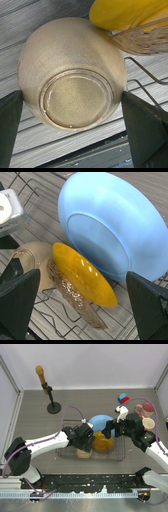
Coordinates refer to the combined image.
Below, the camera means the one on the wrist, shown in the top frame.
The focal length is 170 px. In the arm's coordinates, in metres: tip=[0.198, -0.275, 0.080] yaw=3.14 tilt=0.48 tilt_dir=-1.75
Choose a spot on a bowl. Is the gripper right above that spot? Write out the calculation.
Bowl: at (72, 77)
Where the gripper would land: (70, 95)
Offset right in the picture: about 0.001 m
Offset up in the picture: about 0.026 m
Picture right, in the arm's axes = (cos(yaw), sin(yaw)) = (cos(3.14), sin(3.14)) = (-1.000, 0.002)
Picture up, in the arm's axes = (-sin(yaw), cos(yaw)) = (-0.002, -1.000)
Move = offset right * picture right + offset up * picture up = 0.001 * (-1.000, 0.002) + 0.026 * (-0.002, -1.000) = (-0.001, -0.026) m
New position = tip + move = (0.198, -0.275) + (-0.001, -0.026) = (0.197, -0.301) m
Length of the move = sqrt((-0.001)^2 + (-0.026)^2) = 0.026 m
Lined up (within 0.02 m)? 0.026 >= 0.02, so no
